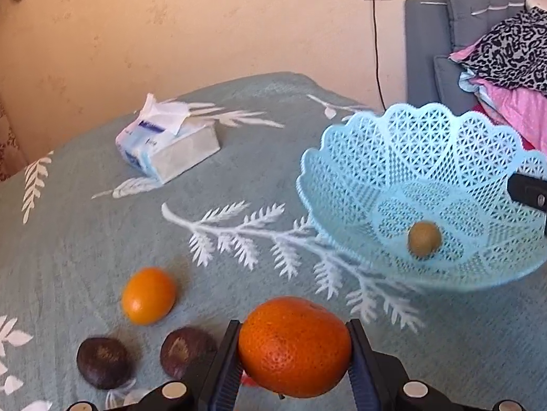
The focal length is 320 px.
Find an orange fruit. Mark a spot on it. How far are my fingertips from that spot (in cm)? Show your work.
Where the fingertips would meet: at (293, 330), depth: about 13.1 cm
Orange fruit: at (293, 343), depth: about 9.4 cm
Ahead = object depth - fingertip depth = 9.4 - 13.1 = -3.7 cm
Right of the fingertips: about 0.0 cm
Down from the fingertips: about -0.6 cm
Total distance = sqrt(ahead^2 + right^2 + down^2) = sqrt((-3.7)^2 + 0.0^2 + (-0.6)^2) = 3.7 cm
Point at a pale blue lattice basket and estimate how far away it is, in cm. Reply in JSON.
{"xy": [401, 168], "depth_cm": 30.4}
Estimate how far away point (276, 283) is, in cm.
24.1
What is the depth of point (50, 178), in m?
0.403
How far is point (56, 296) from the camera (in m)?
0.251
